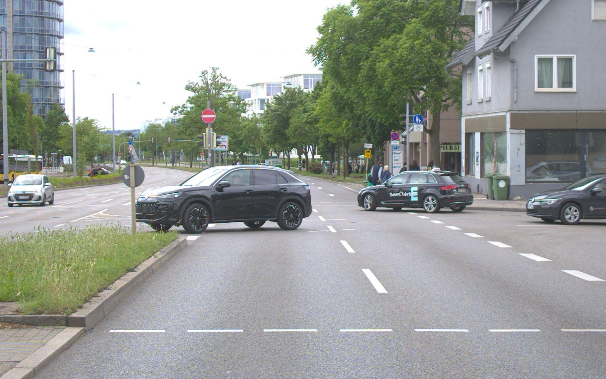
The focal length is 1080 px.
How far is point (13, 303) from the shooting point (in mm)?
10699

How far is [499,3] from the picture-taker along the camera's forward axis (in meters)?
47.6

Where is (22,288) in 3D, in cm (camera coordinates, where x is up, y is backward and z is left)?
(-105, -1108, 285)

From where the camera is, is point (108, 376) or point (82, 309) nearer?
point (108, 376)

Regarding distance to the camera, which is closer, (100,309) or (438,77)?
(100,309)

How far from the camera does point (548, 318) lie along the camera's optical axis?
36.5 feet

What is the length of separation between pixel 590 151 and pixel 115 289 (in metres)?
34.8

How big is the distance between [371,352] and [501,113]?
1560 inches

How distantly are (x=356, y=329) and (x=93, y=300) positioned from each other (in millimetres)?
2656

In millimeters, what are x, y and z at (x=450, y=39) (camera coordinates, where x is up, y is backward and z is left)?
(7990, -59651, -8267)

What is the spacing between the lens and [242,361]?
862 centimetres

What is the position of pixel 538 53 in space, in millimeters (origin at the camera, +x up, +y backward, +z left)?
(5269, -43529, -9556)

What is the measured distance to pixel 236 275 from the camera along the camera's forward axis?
49.5ft

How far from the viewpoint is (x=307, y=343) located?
9457mm

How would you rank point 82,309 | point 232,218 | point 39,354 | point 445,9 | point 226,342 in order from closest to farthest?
point 39,354
point 226,342
point 82,309
point 232,218
point 445,9

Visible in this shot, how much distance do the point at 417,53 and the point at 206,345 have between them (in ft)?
163

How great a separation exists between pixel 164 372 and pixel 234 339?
1.65 metres

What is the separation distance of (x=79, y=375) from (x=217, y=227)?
16761 mm

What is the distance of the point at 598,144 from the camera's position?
1722 inches

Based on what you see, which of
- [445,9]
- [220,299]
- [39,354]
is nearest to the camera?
[39,354]

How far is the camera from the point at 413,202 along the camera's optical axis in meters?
36.9

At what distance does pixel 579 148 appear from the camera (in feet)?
165

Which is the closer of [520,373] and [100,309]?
[520,373]
